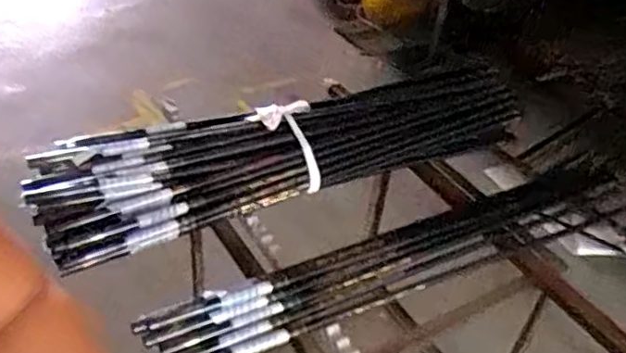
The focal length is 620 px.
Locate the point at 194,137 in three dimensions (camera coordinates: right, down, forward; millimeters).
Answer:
(-210, -69, 1101)

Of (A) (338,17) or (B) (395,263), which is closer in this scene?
(B) (395,263)

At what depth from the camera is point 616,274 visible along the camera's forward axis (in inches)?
70.52

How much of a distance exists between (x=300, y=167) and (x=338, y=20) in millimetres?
1607

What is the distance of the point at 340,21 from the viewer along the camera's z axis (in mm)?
2568

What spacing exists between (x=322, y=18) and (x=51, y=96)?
3.738 ft

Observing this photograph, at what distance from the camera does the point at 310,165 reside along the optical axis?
1.115 metres

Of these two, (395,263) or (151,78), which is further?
(151,78)

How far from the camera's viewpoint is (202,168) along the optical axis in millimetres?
1057

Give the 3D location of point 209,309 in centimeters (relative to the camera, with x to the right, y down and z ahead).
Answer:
(-15.5, 20.0, 92.7)

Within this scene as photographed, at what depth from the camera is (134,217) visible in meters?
0.978

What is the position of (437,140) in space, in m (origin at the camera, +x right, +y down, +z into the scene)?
(0.245, -0.071, 1.237)

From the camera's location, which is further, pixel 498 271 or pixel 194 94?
pixel 194 94

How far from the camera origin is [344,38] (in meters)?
2.508

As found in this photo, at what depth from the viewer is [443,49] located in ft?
7.419

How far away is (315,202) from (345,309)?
2.819 feet

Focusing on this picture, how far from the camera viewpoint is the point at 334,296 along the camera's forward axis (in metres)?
0.994

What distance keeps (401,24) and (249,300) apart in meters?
1.667

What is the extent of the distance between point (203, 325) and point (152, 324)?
0.253ft

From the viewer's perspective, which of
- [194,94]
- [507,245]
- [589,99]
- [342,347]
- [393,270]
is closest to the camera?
[342,347]

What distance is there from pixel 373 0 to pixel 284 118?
58.90 inches

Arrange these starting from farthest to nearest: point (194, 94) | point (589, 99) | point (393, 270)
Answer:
point (194, 94) > point (589, 99) > point (393, 270)

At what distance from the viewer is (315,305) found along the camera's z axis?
3.205 feet
